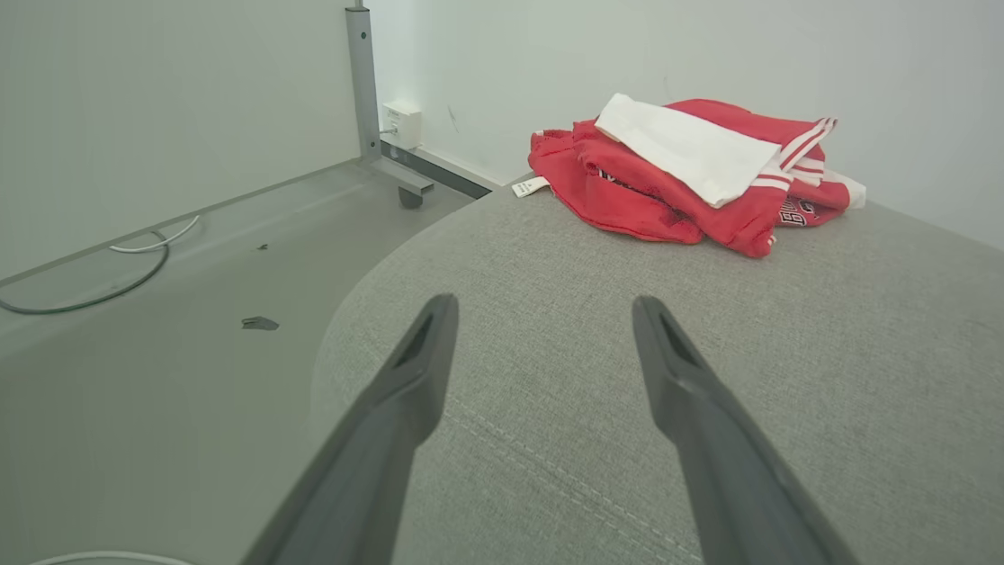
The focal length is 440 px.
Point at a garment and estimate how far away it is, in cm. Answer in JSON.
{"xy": [691, 170], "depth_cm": 32.7}
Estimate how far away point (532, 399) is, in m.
0.242
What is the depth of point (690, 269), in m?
0.312
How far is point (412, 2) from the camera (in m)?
0.910
